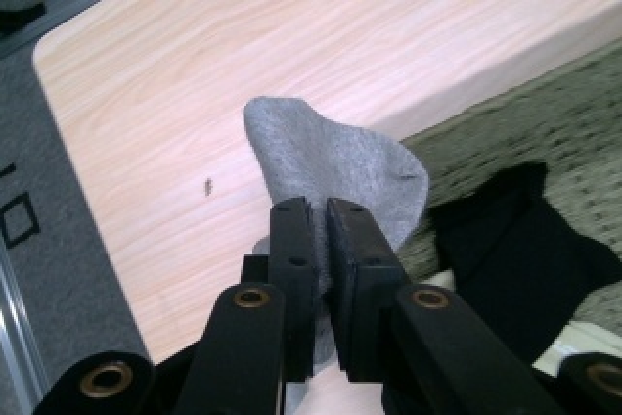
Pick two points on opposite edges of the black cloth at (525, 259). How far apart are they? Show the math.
Physical size: about 10.9 cm
Edges: (474, 195), (571, 315)
Size in pixels = sqrt((571 - 474)^2 + (315 - 195)^2) = 154 px
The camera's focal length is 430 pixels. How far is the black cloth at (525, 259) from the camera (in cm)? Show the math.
Distance = focal length * physical size / size in pixels = 430 * 10.9 / 154 = 30.4 cm
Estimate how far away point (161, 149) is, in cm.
38.9
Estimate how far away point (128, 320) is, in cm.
106.7
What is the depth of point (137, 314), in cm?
38.0
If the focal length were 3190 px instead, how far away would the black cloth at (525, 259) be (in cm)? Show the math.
Distance = focal length * physical size / size in pixels = 3190 * 10.9 / 154 = 225.8 cm
